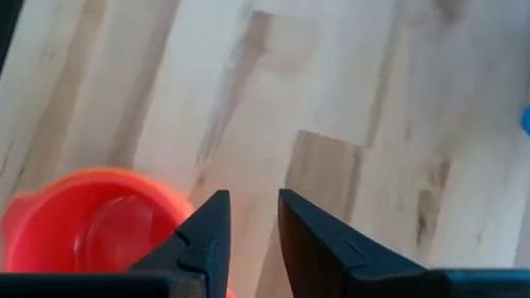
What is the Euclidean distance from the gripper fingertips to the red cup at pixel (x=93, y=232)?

0.118 m

